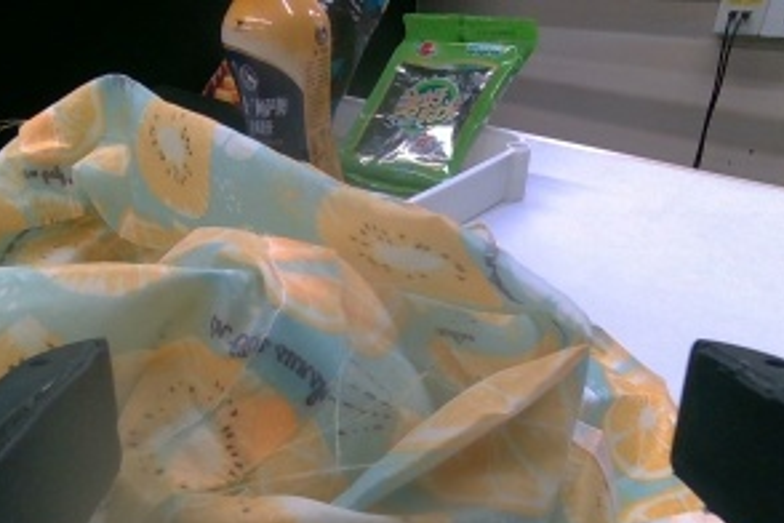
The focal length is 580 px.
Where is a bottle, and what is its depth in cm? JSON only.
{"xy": [276, 30], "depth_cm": 29.6}
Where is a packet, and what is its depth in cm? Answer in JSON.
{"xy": [457, 60], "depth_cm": 42.7}
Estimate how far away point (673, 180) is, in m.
0.409
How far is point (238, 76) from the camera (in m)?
0.314
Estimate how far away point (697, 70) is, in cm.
129.8
